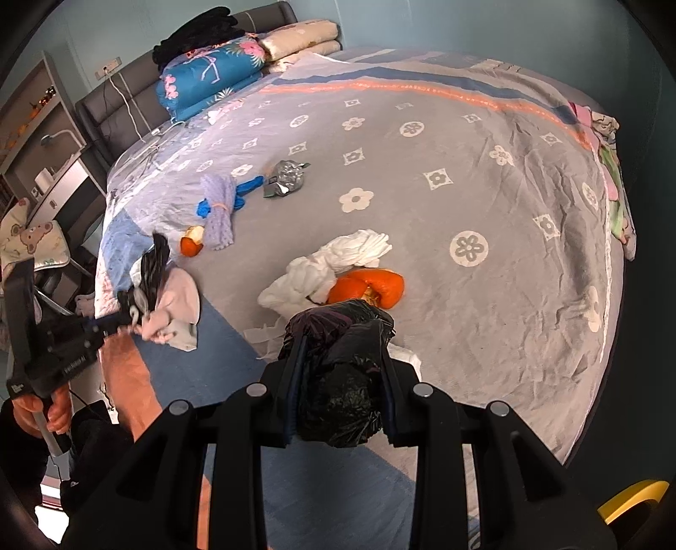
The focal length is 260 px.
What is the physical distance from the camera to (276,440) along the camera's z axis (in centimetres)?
6.2

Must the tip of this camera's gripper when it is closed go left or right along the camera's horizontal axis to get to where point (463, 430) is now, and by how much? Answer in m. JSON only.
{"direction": "right", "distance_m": 0.036}

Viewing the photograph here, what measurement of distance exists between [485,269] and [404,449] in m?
0.18

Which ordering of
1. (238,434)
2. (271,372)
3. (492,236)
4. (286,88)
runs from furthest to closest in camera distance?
(286,88), (492,236), (271,372), (238,434)

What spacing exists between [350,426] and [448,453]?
0.05 m

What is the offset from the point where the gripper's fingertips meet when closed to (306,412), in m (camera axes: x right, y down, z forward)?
(-0.014, 0.018, -0.037)

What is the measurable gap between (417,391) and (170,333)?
26.7 centimetres

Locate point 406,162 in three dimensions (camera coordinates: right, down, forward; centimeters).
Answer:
(9.8, -16.5, 35.0)

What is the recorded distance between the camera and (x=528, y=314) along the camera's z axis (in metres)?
0.19

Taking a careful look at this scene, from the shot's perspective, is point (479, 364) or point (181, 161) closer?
point (479, 364)

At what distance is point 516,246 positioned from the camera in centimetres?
23.5

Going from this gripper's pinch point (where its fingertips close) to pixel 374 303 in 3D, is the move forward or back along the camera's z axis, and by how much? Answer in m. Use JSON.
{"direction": "forward", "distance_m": 0.095}

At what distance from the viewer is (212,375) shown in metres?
0.23

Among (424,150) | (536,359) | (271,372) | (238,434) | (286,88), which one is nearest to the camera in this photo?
(238,434)

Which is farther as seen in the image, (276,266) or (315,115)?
(315,115)

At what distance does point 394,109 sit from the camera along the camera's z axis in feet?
1.46

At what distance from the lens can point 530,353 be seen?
0.17m

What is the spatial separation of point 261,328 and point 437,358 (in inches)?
6.63

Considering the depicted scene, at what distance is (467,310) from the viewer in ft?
0.71

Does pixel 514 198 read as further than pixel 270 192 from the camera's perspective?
No

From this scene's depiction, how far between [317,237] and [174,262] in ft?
0.78

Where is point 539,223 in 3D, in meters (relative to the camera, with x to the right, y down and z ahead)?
(0.240, -0.061, 0.240)

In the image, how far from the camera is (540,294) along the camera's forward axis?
19.9 cm

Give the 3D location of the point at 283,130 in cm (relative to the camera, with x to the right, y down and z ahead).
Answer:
(-13.0, -32.9, 52.1)

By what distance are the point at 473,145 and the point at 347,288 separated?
1.024 feet

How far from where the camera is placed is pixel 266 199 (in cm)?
38.6

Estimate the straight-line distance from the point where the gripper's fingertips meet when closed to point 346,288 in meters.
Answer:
0.10
